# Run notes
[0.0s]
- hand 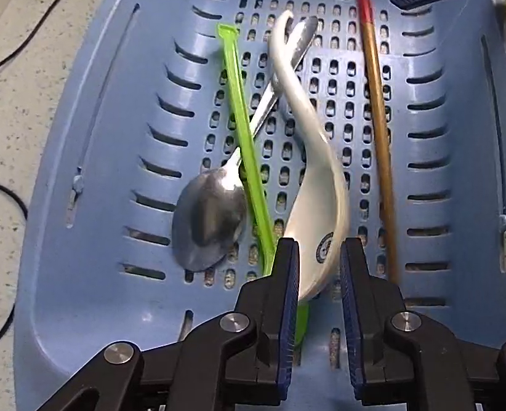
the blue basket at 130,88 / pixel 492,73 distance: 6.4 inches
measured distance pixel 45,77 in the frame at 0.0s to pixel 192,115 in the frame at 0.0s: 4.9 inches
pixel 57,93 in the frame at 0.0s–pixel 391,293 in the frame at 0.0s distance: 9.2 inches
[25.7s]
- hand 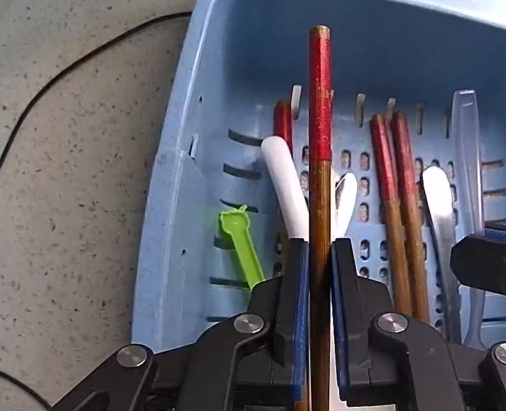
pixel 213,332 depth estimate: 3.3 inches
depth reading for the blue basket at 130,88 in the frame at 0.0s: 6.5 inches
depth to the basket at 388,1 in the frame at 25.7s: 5.1 inches
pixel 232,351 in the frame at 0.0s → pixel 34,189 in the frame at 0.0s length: 3.7 inches
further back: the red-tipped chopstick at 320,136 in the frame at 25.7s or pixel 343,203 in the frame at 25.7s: Pixel 343,203 in the frame at 25.7s
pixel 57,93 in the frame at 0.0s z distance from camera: 8.8 inches
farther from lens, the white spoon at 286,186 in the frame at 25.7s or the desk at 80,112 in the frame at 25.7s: The desk
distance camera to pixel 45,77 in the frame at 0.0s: 9.0 inches
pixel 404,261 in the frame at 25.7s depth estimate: 6.9 inches
